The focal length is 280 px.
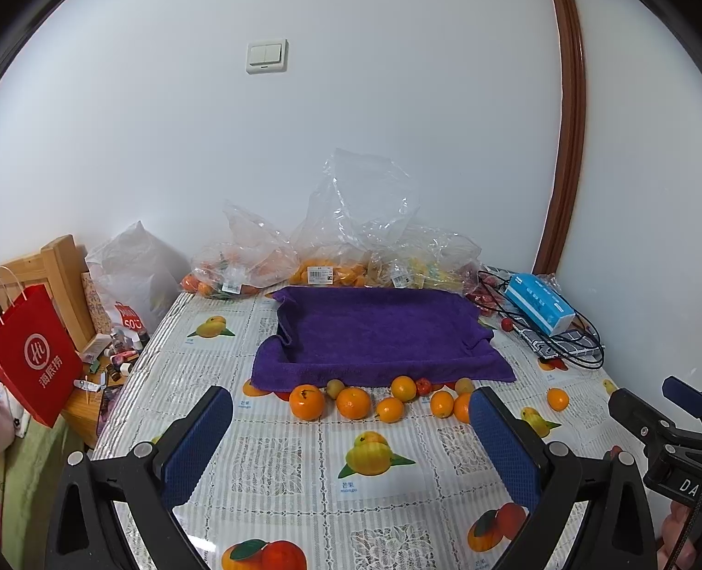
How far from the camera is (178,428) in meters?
0.07

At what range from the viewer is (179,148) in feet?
1.75

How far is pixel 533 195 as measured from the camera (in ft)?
2.14

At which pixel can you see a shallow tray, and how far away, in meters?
[379, 334], 0.472 meters

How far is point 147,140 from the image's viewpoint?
0.50 m

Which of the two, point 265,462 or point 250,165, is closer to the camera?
point 265,462

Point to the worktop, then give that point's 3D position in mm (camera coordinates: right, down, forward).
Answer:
[283,472], at (-73, 197, 246)

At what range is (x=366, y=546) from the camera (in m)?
0.18

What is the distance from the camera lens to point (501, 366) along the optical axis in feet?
1.26

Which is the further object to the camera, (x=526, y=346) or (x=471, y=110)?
(x=471, y=110)

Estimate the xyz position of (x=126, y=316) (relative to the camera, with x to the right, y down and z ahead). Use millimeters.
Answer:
(-559, 64, 539)

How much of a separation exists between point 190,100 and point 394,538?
2.786 feet

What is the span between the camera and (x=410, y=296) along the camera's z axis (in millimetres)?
549

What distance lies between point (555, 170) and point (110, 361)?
4.370ft

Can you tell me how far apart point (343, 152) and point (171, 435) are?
48.0 centimetres

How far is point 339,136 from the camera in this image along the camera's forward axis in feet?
1.87

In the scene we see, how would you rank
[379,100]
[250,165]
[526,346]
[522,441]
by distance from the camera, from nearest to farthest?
[522,441], [526,346], [379,100], [250,165]

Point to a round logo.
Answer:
(32,352)

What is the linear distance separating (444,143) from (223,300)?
0.60m

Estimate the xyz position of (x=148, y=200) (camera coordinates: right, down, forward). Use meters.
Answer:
(-0.526, -0.233, 0.577)
